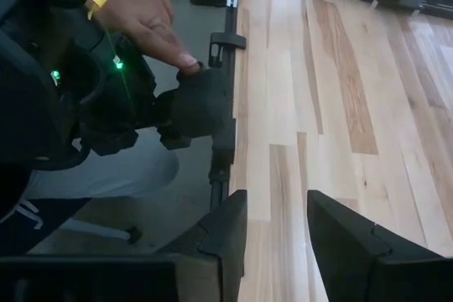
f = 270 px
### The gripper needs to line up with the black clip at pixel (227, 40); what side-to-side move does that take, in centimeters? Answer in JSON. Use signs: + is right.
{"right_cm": -5}

